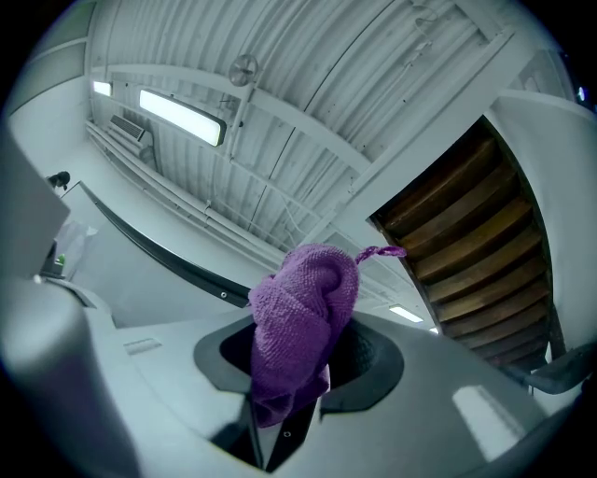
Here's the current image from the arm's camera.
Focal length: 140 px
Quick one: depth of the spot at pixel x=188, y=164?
About 54.6 inches.
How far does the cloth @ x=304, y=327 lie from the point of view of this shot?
About 2.2 inches.
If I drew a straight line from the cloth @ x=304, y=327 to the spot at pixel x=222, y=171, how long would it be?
About 68.4 inches.
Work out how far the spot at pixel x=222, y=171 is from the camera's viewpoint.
About 53.5 inches.
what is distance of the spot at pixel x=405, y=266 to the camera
About 40.7 inches.
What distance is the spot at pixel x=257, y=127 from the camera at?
About 38.3 inches.
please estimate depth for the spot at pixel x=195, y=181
About 61.1 inches.
